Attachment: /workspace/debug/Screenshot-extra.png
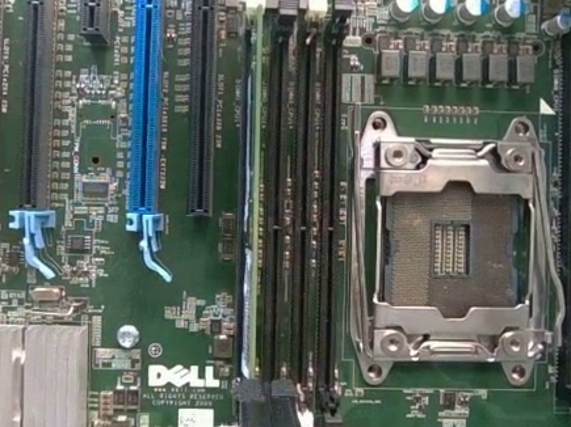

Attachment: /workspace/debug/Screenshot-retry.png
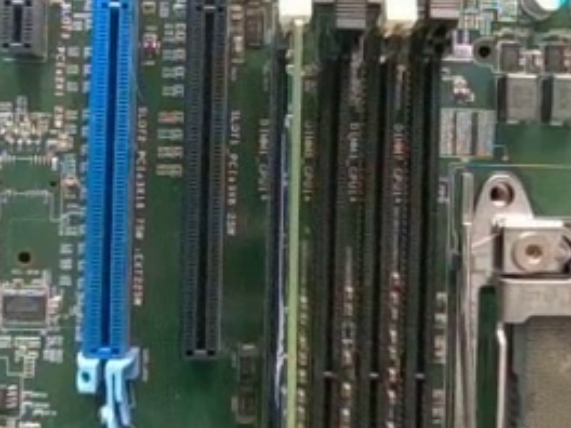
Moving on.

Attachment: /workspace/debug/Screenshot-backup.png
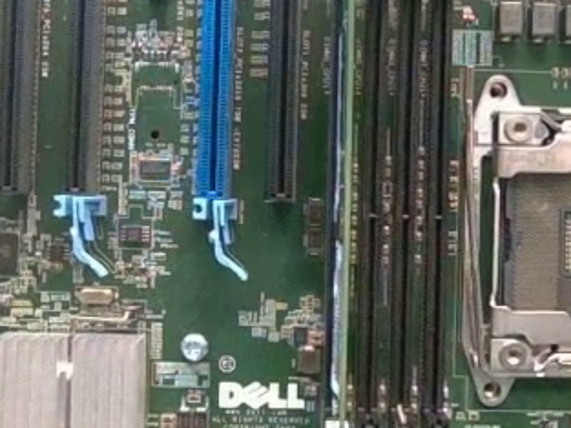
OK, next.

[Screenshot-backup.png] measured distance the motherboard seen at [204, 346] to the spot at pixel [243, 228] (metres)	0.039
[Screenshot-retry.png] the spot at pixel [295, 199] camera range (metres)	0.188
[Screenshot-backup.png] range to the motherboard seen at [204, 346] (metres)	0.229
